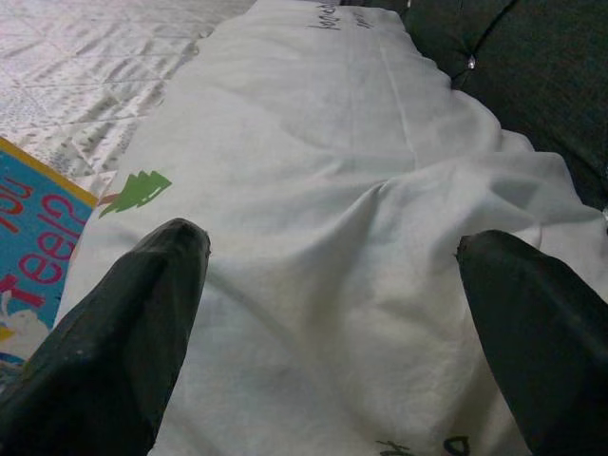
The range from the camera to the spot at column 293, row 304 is 17.9 centimeters.
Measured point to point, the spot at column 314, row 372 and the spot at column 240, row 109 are 18.2 centimeters apart.
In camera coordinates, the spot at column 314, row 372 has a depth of 18.4 centimeters.
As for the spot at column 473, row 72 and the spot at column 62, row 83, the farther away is the spot at column 62, row 83.
